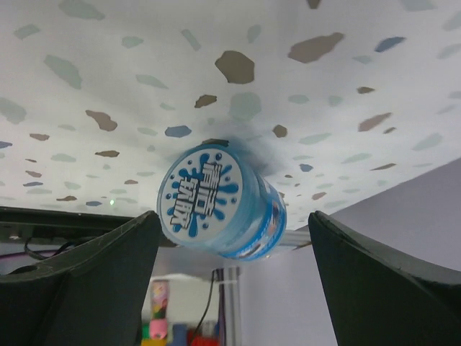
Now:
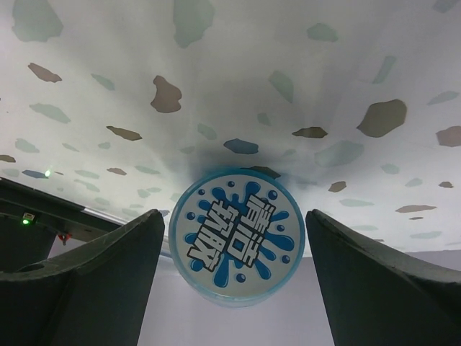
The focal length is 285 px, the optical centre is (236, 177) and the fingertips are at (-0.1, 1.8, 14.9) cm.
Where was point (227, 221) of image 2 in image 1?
[191, 190]
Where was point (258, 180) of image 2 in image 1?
[207, 150]
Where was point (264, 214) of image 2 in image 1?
[215, 173]
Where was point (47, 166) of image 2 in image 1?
[94, 194]
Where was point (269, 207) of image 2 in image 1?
[218, 167]
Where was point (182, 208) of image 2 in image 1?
[163, 193]
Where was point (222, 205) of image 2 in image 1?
[187, 180]
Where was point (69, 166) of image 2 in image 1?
[104, 189]
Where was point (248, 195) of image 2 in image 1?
[202, 165]
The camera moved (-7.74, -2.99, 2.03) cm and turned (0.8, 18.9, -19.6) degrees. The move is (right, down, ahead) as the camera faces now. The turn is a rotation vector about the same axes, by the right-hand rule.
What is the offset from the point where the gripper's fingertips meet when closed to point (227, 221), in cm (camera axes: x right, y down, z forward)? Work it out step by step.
Match in image 1: (191, 190)
Lens distortion: small
With the camera's turn undone = (191, 190) rotated by (-0.8, -18.9, 19.6) degrees = (84, 161)
Disparity in x = 84 - 227 = -143 px
Pixels from centre = 84 - 236 = -152 px
Depth = (focal length × move right - pixels from centre × move ahead) / disparity = (285 × (-7.74) - (-152) × 2.03) / (-143) = (-2205.9 - (-308.56)) / (-143) = -1897.34 / (-143) = 13.3 cm
Right of the camera = (x - centre x) × depth / focal length = (227 - 236) × 13.3 / 285 = -0.4 cm
Down from the camera = (y - centre y) × depth / focal length = (221 - 177) × 13.3 / 285 = 2.1 cm
Offset = (right, down, depth) - fingertips = (-0.4, 2.1, 13.3) - (-0.1, 1.8, 14.9) = (-0.3, 0.3, -1.6) cm
Would closing now pinch that exact spot? maybe
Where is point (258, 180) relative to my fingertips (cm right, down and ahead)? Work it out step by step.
Match in image 1: (207, 150)
Lens distortion: small
With the camera's turn undone = (207, 150) rotated by (-0.8, -18.9, 19.6) degrees = (119, 126)
Disparity in x = 119 - 258 = -139 px
Pixels from centre = 119 - 236 = -117 px
Depth = (focal length × move right - pixels from centre × move ahead) / disparity = (285 × (-7.74) - (-117) × 2.03) / (-139) = (-2205.9 - (-237.51)) / (-139) = -1968.39 / (-139) = 14.2 cm
Right of the camera = (x - centre x) × depth / focal length = (258 - 236) × 14.2 / 285 = 1.1 cm
Down from the camera = (y - centre y) × depth / focal length = (180 - 177) × 14.2 / 285 = 0.1 cm
Offset = (right, down, depth) - fingertips = (1.1, 0.1, 14.2) - (-0.1, 1.8, 14.9) = (1.2, -1.7, -0.7) cm
Would closing now pinch that exact spot? maybe
